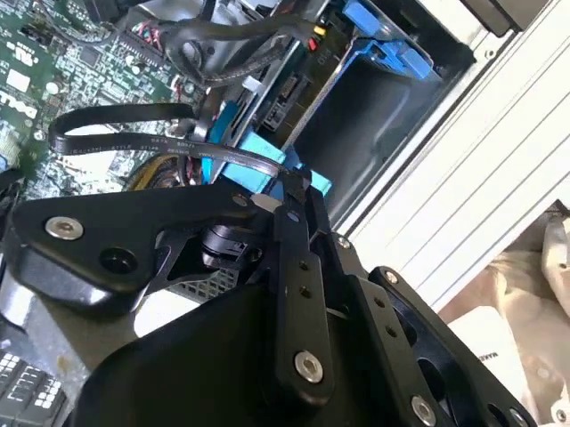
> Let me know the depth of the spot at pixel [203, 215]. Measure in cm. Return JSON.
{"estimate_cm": 9.5}
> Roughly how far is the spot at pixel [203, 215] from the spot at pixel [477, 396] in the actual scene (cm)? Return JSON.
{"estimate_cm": 7.8}
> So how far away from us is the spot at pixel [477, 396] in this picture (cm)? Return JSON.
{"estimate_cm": 7.8}
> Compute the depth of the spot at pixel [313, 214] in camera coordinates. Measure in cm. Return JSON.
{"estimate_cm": 13.3}
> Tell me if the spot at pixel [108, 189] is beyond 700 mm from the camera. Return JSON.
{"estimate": false}
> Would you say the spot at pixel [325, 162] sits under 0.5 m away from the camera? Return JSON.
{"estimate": true}
